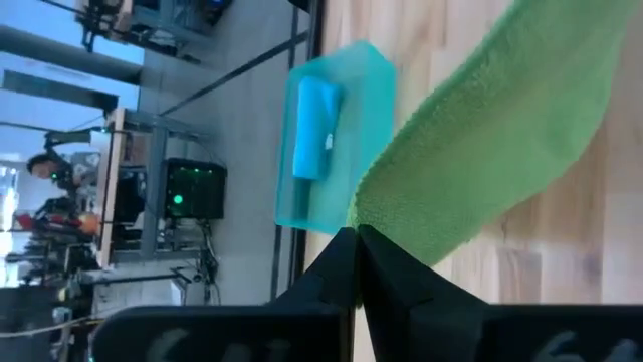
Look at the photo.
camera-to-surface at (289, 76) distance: 53.8 cm
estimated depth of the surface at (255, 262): 216.8 cm
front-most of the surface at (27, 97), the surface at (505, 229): the surface at (505, 229)
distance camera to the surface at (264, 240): 212.3 cm
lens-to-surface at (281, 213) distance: 52.7 cm
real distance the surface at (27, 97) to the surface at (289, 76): 445.0 cm
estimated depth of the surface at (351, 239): 9.3 cm
